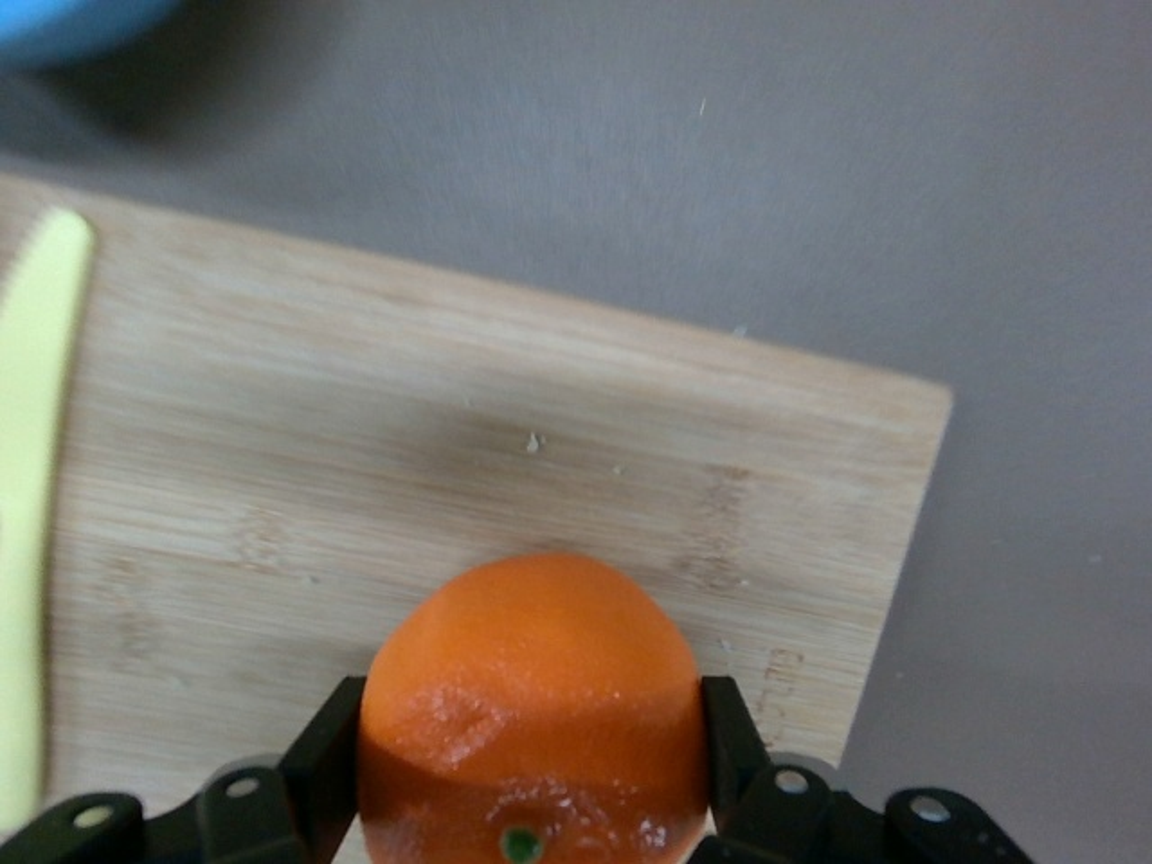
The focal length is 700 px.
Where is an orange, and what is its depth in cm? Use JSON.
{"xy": [533, 711], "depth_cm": 12.3}
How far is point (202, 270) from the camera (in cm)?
17.5
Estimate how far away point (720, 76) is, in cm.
18.5
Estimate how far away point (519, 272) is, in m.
0.191
